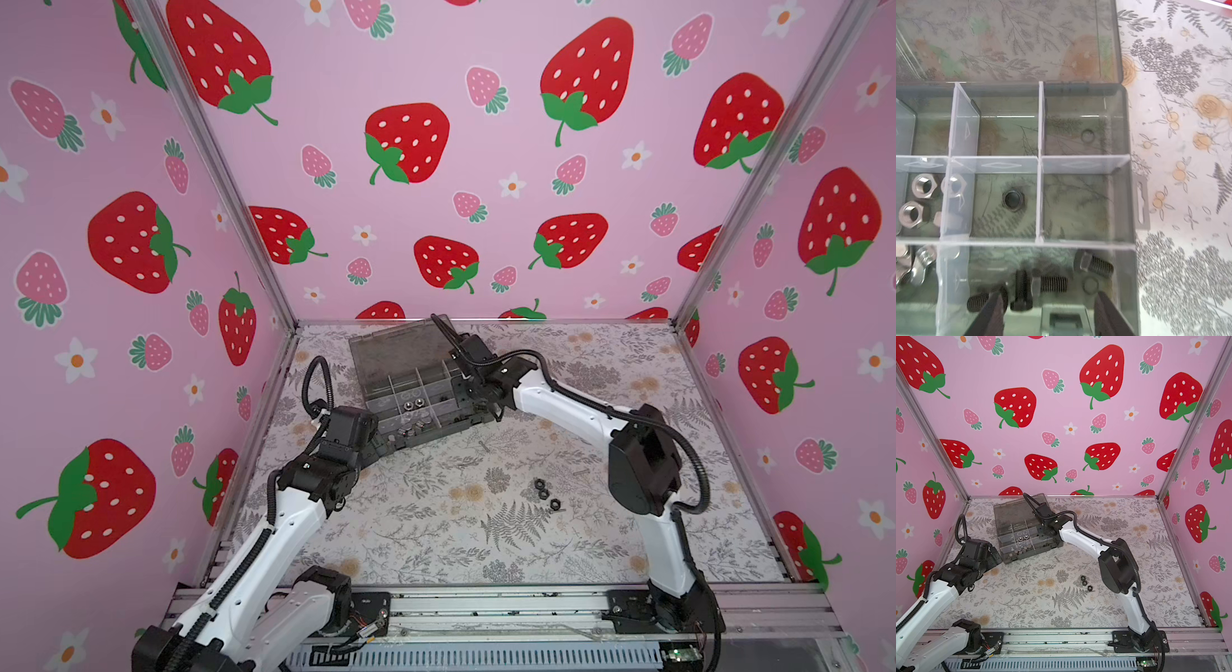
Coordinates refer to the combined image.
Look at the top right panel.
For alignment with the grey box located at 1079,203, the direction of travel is right.
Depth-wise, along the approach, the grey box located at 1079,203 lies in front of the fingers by 13 centimetres.
